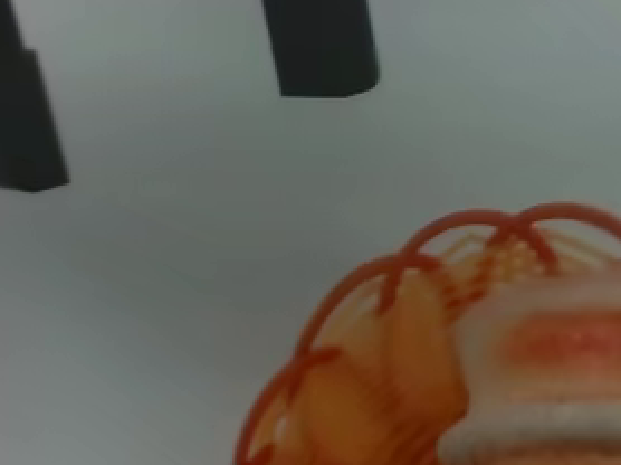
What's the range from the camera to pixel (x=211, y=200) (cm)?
32.2 cm
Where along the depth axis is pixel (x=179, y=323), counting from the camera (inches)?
12.1 in
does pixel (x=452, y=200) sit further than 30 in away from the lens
no
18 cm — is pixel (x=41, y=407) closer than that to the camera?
no
